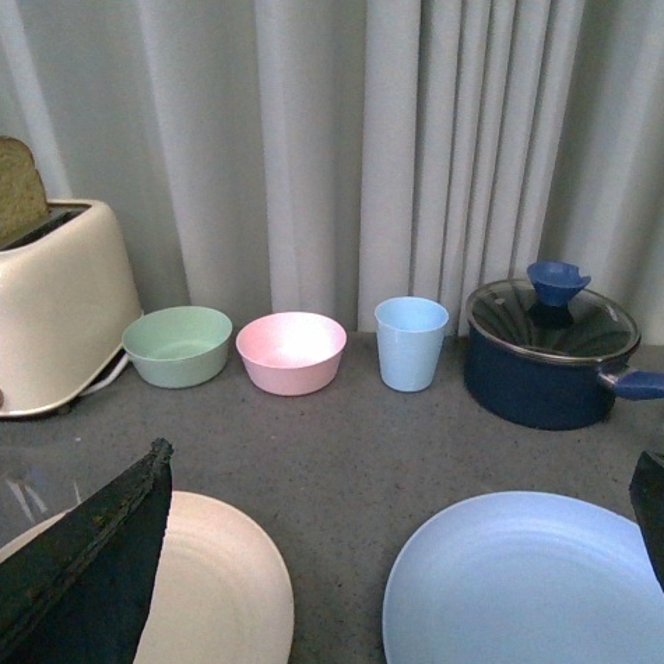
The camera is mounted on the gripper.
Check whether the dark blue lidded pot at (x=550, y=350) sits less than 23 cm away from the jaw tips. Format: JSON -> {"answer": false}
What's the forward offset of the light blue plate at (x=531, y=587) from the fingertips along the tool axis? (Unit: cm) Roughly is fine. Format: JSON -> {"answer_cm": 17}
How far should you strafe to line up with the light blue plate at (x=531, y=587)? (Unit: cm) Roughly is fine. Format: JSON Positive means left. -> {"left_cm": -12}
